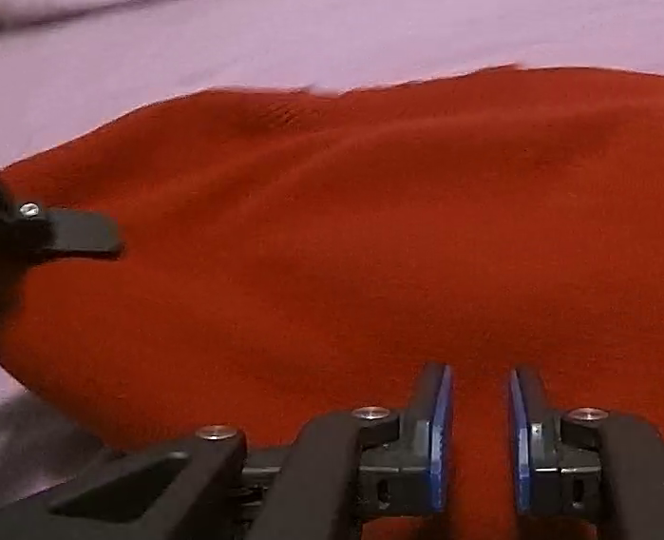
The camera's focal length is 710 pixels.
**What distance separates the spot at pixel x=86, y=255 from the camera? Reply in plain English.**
Close to 20.3 cm.

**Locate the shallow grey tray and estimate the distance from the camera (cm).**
I can't spot any shallow grey tray.

